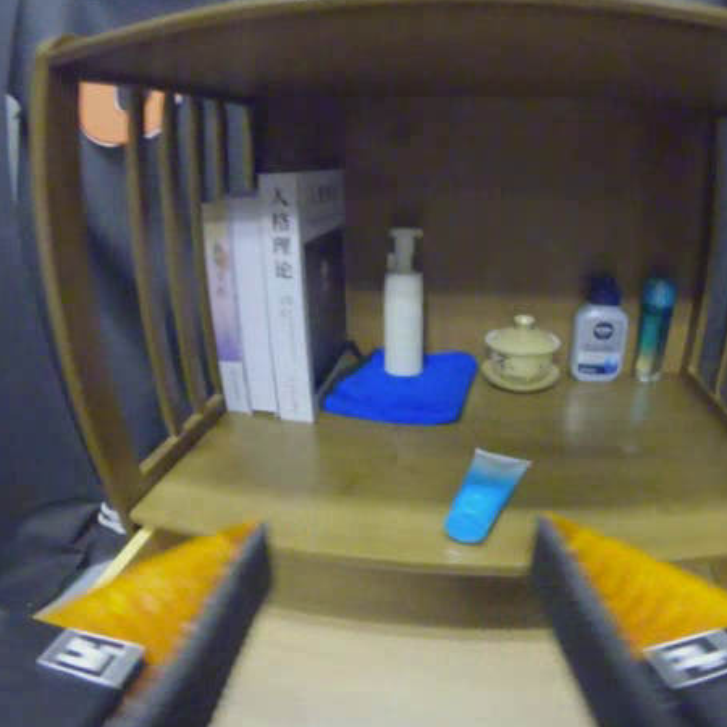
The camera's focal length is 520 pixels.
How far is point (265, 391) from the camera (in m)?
0.502
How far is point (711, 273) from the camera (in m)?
0.526
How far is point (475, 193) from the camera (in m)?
0.569
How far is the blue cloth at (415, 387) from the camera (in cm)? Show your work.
Real size ≈ 14.2 cm
Endpoints: (335, 384), (469, 389)
Apparent size = sqrt((469 - 335)^2 + (389 - 384)^2) = 134 px
Depth = focal length * real size / apparent size = 520 * 14.2 / 134 = 55.1 cm
